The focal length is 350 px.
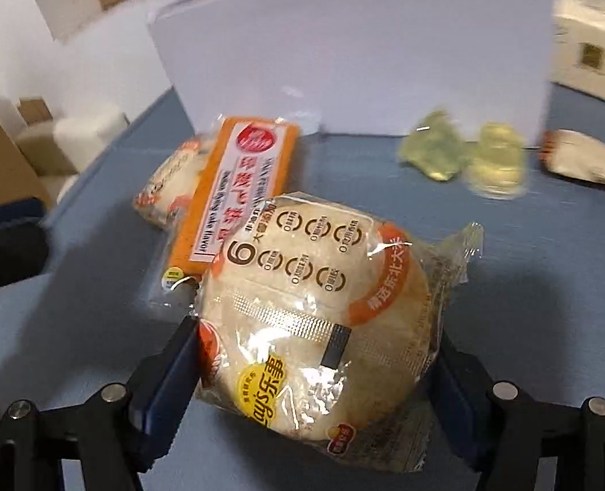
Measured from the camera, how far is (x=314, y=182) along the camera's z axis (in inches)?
8.91

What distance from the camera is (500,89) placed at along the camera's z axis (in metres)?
0.179

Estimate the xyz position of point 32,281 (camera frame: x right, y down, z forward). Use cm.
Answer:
(-23.0, 3.4, 23.3)

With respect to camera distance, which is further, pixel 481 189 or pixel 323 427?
pixel 481 189

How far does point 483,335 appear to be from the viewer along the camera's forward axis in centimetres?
14.1

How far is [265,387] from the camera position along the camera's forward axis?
0.100 metres

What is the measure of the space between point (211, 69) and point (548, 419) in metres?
0.279

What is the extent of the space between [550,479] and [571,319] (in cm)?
7.7

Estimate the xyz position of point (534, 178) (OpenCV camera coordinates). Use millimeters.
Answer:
(149, -41, 187)

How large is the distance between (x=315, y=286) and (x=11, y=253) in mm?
96

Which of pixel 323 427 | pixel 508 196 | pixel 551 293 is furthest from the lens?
pixel 508 196

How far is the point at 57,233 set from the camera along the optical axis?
265 mm

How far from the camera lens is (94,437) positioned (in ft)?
0.189

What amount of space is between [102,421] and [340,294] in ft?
0.243

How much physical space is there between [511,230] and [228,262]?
0.151 meters

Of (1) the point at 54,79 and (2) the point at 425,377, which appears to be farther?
(1) the point at 54,79

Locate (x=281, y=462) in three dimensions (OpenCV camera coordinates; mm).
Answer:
(-9, 91, 127)

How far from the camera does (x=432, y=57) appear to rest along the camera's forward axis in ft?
0.590

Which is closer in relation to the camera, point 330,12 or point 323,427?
point 323,427

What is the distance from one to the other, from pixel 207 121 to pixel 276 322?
233 millimetres

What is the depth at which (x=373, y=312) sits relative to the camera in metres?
0.100

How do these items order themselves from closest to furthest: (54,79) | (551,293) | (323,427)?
(323,427) < (551,293) < (54,79)

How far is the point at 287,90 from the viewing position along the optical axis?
0.769 ft
